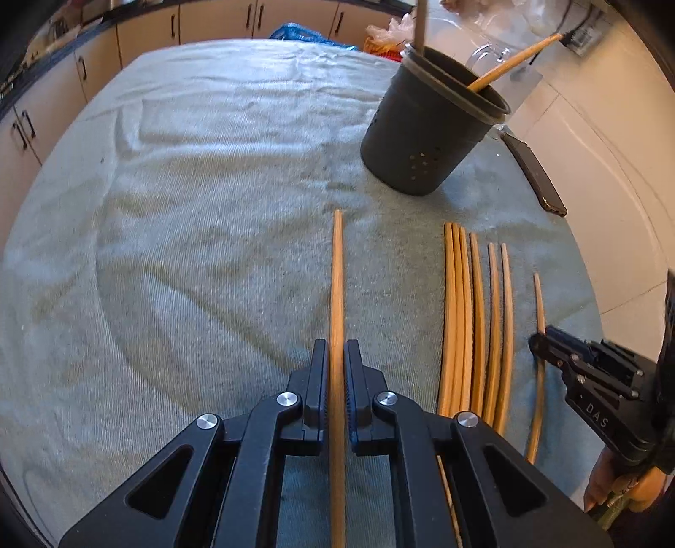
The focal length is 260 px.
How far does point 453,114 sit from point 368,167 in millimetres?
83

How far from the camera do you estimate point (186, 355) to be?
0.109 metres

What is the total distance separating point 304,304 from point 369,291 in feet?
0.127

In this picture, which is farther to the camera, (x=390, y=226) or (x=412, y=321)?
(x=390, y=226)

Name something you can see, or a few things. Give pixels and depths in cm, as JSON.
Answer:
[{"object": "pale green towel", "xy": [190, 211], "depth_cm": 13.8}, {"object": "single chopstick", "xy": [337, 274], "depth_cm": 14.6}, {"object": "dark grey holder", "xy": [434, 122], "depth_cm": 12.7}]

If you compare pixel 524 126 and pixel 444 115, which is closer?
pixel 444 115

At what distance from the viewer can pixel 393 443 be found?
62 millimetres

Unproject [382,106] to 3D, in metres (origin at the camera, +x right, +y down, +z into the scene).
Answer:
(0.033, -0.122, 0.151)

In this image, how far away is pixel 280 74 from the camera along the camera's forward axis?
0.752ft

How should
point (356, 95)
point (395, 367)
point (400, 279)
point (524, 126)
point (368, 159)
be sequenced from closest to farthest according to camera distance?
point (395, 367), point (400, 279), point (368, 159), point (356, 95), point (524, 126)

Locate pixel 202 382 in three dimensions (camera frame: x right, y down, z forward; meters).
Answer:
(-0.064, 0.049, 0.107)

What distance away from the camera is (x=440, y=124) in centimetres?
12.7

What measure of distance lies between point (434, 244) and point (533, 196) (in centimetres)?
24.6

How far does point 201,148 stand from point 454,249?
206 millimetres

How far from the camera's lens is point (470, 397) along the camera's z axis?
5.48 inches

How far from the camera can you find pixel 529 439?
135mm

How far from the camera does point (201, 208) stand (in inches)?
5.55

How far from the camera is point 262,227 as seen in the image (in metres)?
0.147
